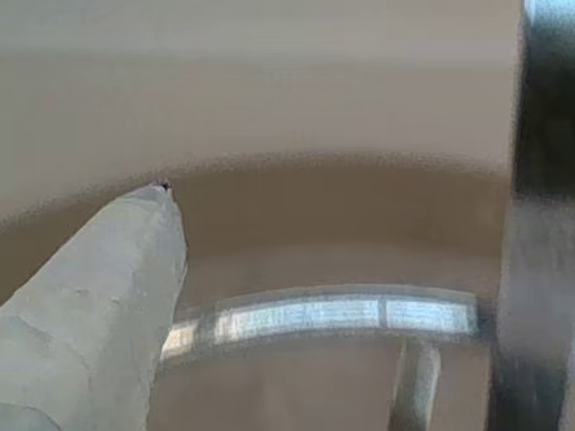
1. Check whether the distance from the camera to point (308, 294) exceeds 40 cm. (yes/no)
No
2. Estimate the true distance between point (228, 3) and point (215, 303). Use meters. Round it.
Approx. 0.09 m
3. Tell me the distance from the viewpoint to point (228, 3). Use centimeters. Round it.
Approx. 24 cm
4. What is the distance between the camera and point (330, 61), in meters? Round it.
Approx. 0.24 m
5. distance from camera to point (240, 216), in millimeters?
Approx. 206 mm
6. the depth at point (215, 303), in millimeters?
Approx. 189 mm
